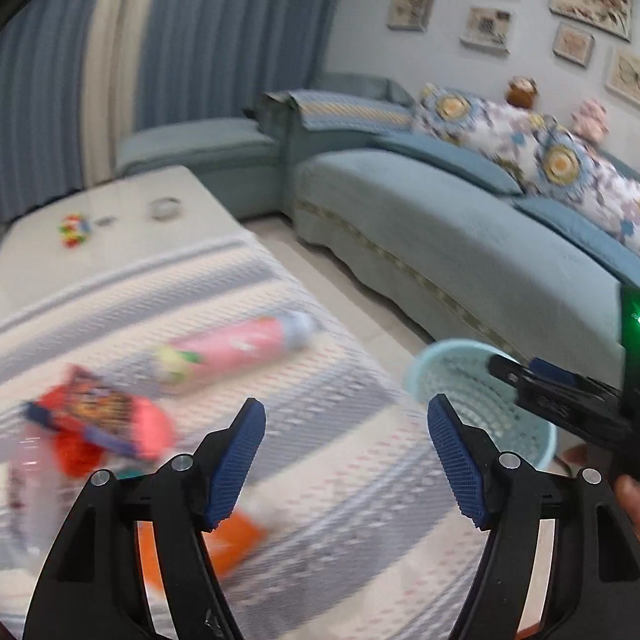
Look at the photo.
To be horizontally centred in the photo, the light blue perforated basket at (x=452, y=368) would need to move left.
the light blue perforated basket at (x=452, y=368) is the destination; in depth from the camera, the pink bottle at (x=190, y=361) goes farther
The light blue perforated basket at (x=452, y=368), when compared with the pink bottle in the photo, sits on the right.
